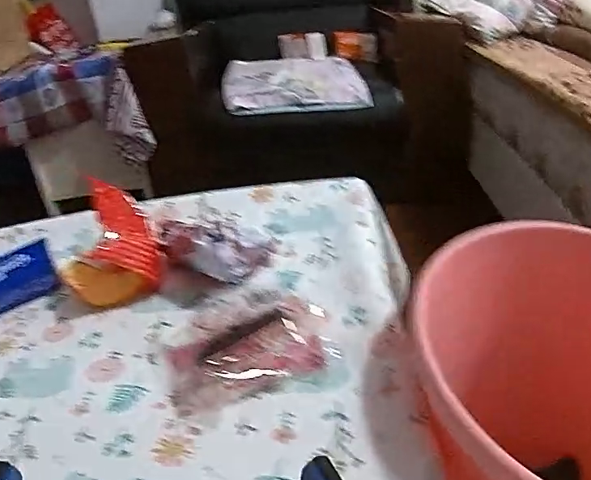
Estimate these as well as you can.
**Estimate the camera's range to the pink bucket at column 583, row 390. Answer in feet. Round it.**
1 foot

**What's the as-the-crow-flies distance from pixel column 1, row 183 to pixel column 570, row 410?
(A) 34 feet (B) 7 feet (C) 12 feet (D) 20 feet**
B

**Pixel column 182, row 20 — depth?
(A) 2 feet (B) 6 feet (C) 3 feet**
B

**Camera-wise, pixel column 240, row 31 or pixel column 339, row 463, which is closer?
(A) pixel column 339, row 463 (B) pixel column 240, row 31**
A

